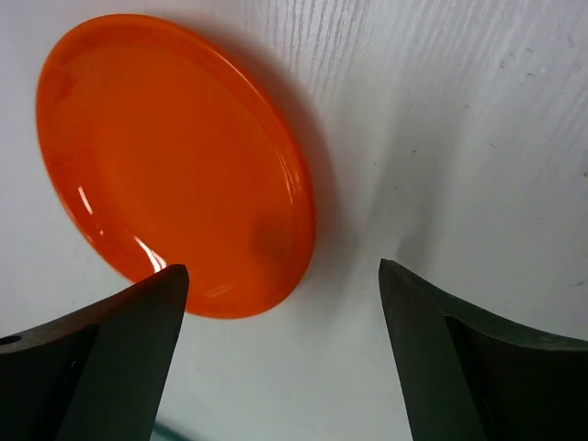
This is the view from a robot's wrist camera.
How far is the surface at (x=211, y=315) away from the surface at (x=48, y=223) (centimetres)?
14.1
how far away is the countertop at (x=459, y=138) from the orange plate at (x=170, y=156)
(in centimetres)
12.6
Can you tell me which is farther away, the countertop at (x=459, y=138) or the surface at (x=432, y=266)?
surface at (x=432, y=266)
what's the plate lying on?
a pale flat surface
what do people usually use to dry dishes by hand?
a dish towel
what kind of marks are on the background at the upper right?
small dark specks
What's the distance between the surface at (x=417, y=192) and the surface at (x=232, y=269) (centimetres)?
10.1
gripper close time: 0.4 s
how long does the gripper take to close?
The gripper takes 0.4 s to close.
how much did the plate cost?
can't tell from the photo
